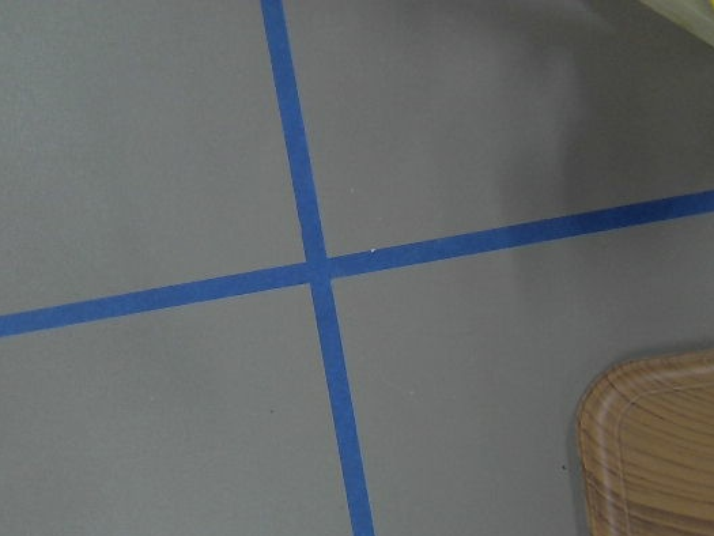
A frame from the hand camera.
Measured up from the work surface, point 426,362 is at 0.0 inches.
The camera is 11.7 inches above the work surface.
